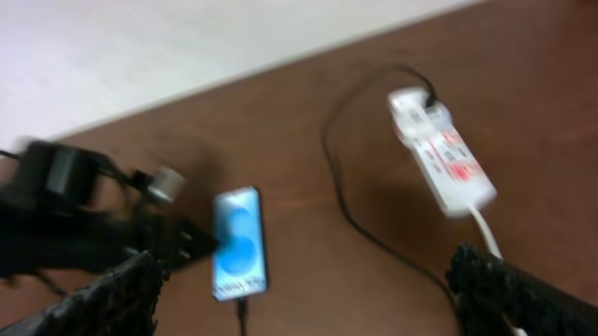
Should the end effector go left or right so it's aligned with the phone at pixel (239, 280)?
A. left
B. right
A.
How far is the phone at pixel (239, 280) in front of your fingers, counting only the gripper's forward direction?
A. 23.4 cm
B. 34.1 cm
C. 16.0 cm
A.
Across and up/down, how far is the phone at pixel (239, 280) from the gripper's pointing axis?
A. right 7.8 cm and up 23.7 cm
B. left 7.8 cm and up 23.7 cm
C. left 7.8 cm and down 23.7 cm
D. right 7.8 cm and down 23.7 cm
C.
